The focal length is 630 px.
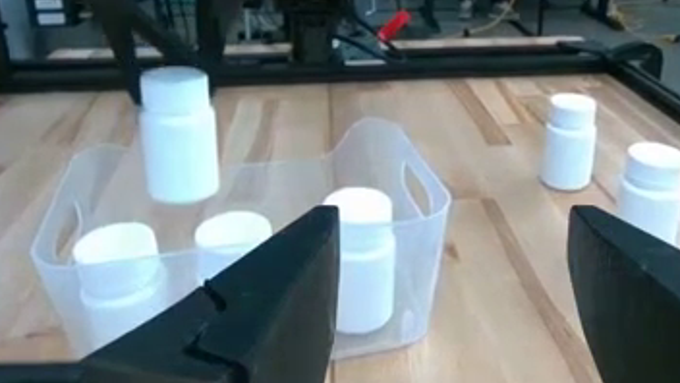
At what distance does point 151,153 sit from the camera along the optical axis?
0.360 meters

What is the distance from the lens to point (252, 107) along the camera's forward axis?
2.248 feet

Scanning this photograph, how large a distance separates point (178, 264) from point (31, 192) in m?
0.279

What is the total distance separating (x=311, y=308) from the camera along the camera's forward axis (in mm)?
85

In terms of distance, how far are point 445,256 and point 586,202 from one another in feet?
0.453

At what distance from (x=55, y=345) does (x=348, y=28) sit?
19.92 inches

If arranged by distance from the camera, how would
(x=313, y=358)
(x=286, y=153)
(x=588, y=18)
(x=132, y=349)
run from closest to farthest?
1. (x=132, y=349)
2. (x=313, y=358)
3. (x=286, y=153)
4. (x=588, y=18)

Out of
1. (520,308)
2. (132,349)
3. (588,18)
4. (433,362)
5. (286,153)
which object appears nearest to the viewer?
(132,349)

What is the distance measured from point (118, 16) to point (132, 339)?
11.30 inches

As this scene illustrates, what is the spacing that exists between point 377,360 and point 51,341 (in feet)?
0.586

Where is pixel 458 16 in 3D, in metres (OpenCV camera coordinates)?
(0.888, -1.300, 4.518)

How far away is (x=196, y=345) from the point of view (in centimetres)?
6.4

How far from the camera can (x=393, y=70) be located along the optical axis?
75.5 cm

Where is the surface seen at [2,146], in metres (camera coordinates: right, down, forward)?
(-0.309, -0.044, 0.612)

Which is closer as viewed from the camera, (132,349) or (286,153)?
(132,349)

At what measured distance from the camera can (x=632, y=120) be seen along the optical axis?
2.034 ft

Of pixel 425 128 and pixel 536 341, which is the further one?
pixel 425 128

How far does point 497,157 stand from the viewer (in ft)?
1.824

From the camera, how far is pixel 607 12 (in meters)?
4.447

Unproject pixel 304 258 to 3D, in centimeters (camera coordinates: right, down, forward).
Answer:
(-0.4, 0.9, 8.4)

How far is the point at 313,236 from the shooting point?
0.092 meters
